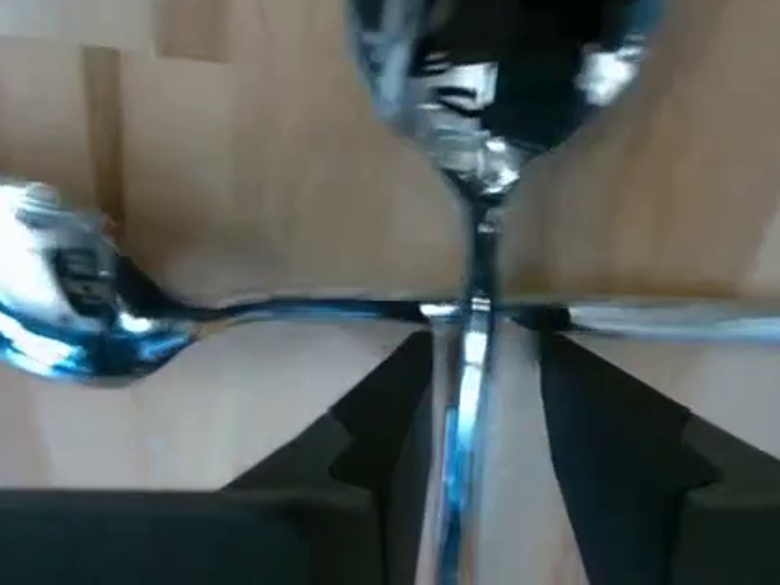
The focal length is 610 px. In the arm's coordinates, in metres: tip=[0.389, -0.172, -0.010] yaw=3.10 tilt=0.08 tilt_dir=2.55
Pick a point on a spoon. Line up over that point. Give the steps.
Spoon: pixel (4, 264)
Spot straight below the gripper: (491, 359)
Error right in the picture ≈ -0.070 m
Error up in the picture ≈ 0.026 m
Picture right, in the arm's axes = (cos(yaw), sin(yaw)) = (cos(3.10), sin(3.10)) = (-0.999, 0.042)
Picture up, in the arm's axes = (-sin(yaw), cos(yaw)) = (-0.042, -0.999)
Move = error right × picture right + error up × picture up = -0.070 × (-0.999, 0.042) + 0.026 × (-0.042, -0.999) = (0.069, -0.029) m
Target = tip + move = (0.389, -0.172) + (0.069, -0.029) = (0.458, -0.201) m
Distance to move = √(0.069² + (-0.029)²) = 0.075 m
Lined up already (within 0.02 m)? 0.075 ≥ 0.02, so no
